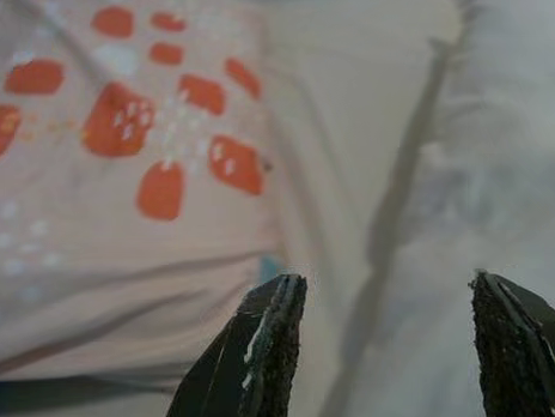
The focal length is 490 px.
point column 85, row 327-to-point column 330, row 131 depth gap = 28.0 cm
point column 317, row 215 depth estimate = 55.8 cm
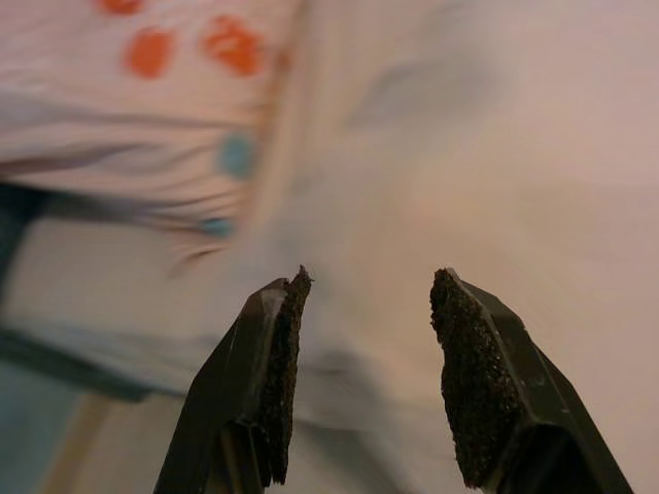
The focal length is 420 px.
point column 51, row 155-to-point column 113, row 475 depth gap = 43.6 cm
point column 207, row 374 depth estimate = 7.5 cm
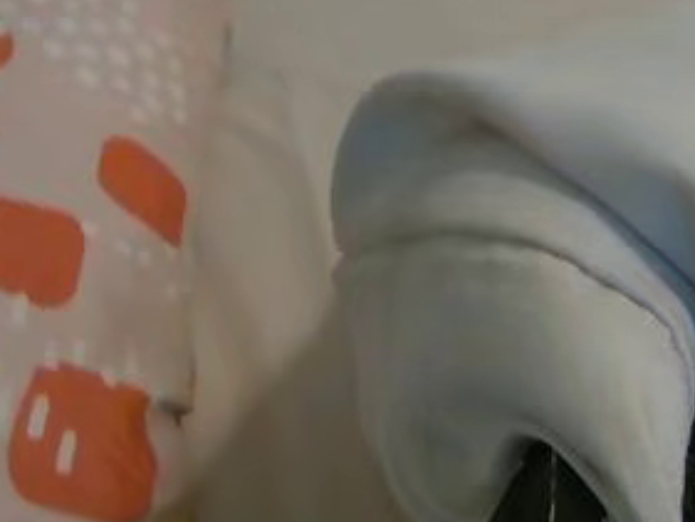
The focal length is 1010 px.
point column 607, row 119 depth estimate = 8.7 cm
